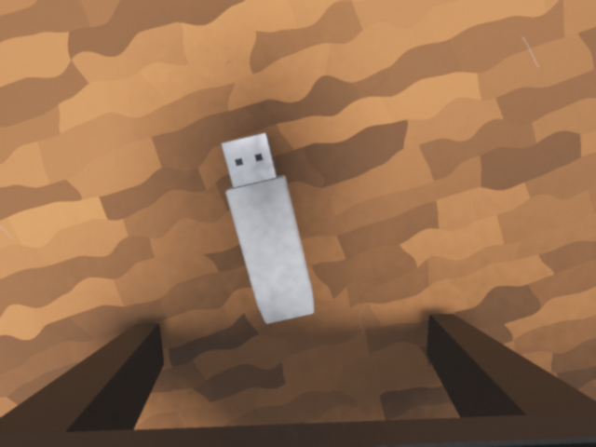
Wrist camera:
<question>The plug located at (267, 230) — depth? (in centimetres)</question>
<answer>Depth: 9.8 cm.</answer>
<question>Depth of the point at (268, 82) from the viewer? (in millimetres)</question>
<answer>I'd say 97 mm.</answer>
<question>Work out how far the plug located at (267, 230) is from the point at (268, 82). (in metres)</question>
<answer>The distance is about 0.039 m.</answer>
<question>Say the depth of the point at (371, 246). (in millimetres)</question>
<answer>Around 108 mm.</answer>
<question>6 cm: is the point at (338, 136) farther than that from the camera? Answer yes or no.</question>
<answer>yes</answer>
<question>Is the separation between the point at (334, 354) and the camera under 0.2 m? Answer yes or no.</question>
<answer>yes</answer>
